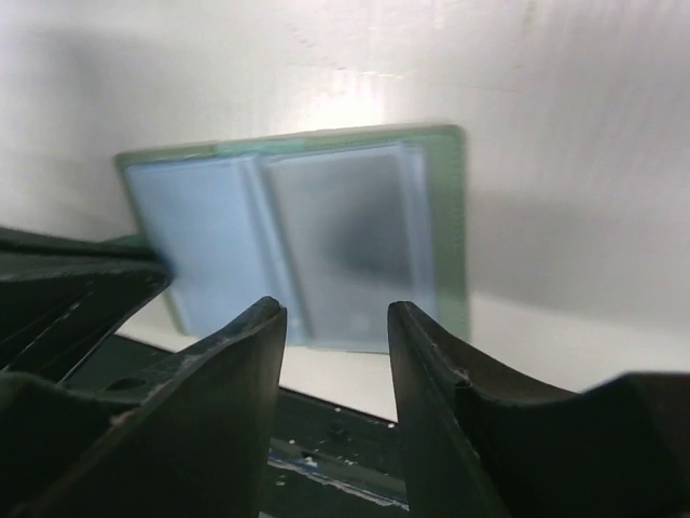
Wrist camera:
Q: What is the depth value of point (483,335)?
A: About 18.3 centimetres from the camera.
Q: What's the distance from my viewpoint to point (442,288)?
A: Depth: 17.6 centimetres.
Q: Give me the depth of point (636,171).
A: It's roughly 13.6 centimetres from the lens.
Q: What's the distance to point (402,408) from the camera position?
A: Its depth is about 12.6 centimetres.
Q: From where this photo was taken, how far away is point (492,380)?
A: Maybe 7.7 centimetres.
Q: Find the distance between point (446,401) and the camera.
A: Approximately 7.6 centimetres.
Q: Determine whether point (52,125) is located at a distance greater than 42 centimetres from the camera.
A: no
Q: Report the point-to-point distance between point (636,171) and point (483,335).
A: About 8.5 centimetres.
